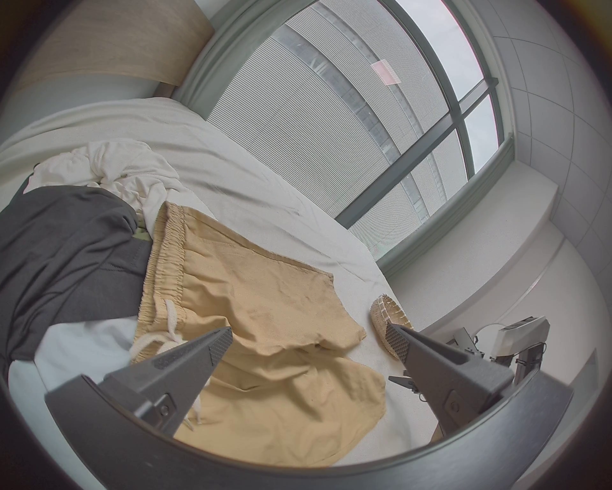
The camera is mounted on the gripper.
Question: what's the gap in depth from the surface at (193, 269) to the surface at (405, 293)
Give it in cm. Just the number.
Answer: 157.5

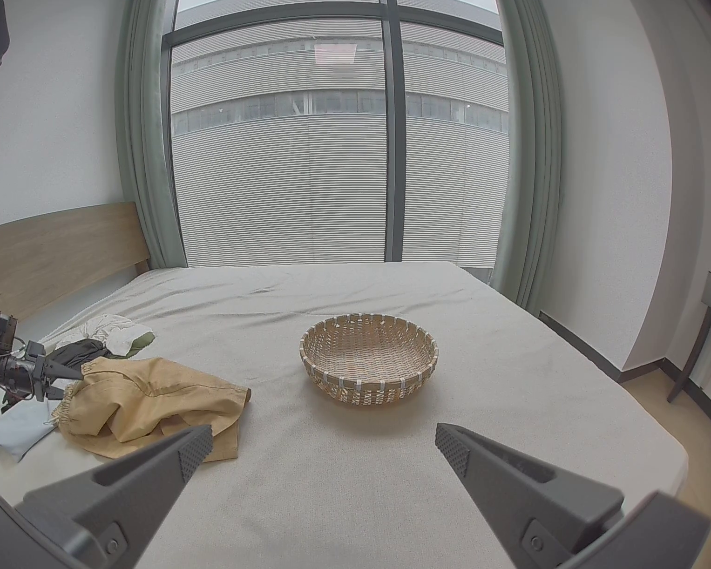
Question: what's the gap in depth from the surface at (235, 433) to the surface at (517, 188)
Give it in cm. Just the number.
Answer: 97.6

